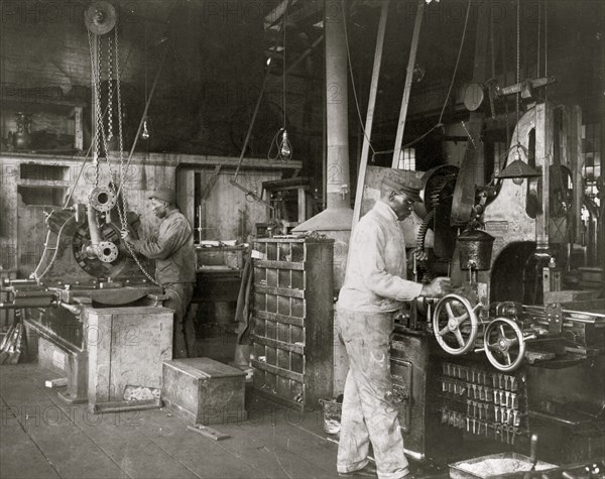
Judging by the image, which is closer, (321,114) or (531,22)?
(531,22)

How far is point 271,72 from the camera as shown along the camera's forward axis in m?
11.1

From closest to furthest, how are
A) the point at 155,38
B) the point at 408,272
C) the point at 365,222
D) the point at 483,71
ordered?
the point at 365,222 → the point at 408,272 → the point at 483,71 → the point at 155,38

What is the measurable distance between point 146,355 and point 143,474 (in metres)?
1.54

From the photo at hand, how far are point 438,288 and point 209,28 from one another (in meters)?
8.09

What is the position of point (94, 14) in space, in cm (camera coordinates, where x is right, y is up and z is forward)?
(-173, 187, 561)

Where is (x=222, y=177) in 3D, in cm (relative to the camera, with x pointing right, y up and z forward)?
(-114, 87, 959)

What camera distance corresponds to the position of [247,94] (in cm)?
1066

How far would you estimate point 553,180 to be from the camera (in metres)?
4.43

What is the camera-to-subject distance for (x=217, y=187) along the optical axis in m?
9.55

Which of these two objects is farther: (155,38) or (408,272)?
(155,38)

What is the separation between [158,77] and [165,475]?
7.23 metres

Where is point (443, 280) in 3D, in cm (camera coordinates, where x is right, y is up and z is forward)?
(71, -21, 340)

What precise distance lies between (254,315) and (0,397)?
83.8 inches

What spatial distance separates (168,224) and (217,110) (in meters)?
4.51

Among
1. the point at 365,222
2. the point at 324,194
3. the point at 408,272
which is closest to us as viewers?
the point at 365,222

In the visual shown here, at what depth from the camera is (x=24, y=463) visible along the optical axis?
384cm

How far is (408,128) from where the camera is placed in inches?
465

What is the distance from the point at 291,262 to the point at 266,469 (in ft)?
6.02

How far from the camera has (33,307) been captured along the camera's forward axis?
5309mm

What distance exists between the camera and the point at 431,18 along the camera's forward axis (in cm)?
1027

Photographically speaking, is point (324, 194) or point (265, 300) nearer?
point (265, 300)

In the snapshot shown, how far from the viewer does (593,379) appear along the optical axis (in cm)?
486
